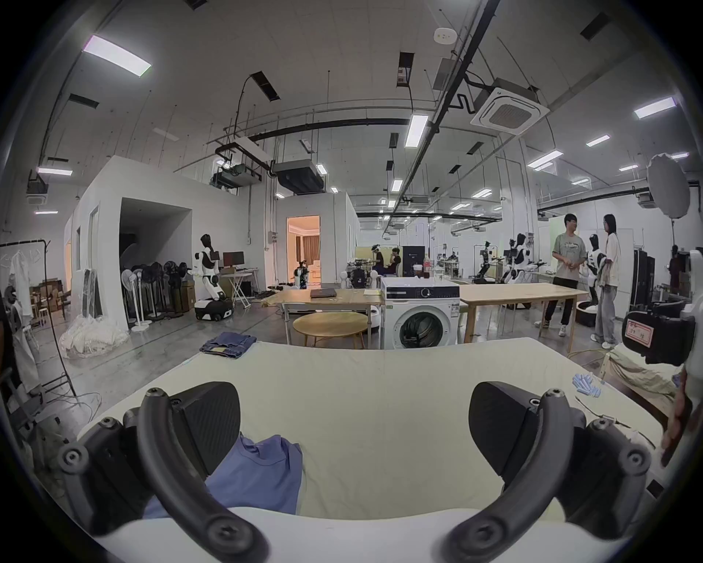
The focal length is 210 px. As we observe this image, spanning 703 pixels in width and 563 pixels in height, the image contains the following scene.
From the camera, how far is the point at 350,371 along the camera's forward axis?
861 millimetres

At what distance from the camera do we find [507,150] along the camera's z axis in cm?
460.5

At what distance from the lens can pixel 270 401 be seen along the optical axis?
62.1 centimetres

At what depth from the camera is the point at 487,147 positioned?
17.805 ft

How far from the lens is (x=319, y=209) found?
6.258 metres

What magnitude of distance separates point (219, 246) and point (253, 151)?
261.7cm

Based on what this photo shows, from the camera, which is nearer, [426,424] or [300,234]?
[426,424]

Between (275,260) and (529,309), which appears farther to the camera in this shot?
(275,260)

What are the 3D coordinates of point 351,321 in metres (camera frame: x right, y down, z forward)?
(-0.006, 0.385, 2.027)

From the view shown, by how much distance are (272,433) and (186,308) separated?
464.1 cm

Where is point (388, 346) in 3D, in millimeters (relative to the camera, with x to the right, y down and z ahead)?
(281, 502, 1550)

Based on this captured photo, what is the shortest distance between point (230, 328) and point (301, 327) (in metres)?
1.857

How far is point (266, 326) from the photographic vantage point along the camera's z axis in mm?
3140

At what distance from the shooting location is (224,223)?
16.164ft

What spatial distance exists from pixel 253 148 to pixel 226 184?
2252 millimetres

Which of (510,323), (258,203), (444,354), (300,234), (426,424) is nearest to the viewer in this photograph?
(426,424)

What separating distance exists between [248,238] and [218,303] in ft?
10.281

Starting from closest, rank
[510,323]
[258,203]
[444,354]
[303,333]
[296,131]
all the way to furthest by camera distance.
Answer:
[444,354] → [303,333] → [510,323] → [296,131] → [258,203]

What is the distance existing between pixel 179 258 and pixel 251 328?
292.7cm

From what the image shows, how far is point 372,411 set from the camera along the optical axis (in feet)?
1.940

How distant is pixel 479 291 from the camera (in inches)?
67.05

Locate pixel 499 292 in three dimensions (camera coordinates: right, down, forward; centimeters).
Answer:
(138.5, 9.5, 164.2)
